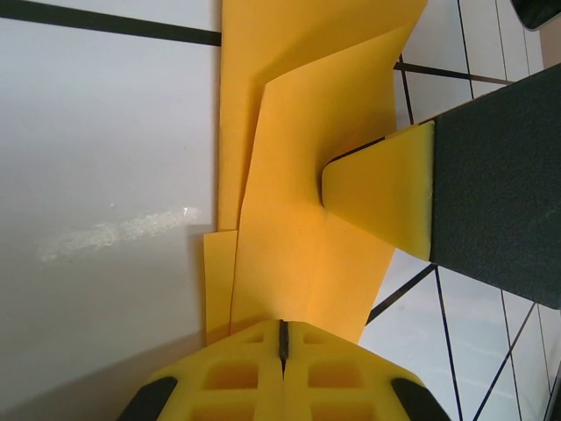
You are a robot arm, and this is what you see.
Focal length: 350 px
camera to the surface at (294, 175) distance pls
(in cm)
roughly 10.6 cm

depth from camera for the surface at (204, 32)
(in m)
roughly 0.092 m

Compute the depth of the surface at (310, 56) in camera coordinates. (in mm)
roughly 117 mm

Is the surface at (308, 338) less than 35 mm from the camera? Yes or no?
no

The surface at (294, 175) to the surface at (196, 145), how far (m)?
roughly 0.032 m

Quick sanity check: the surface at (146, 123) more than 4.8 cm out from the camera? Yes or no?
yes

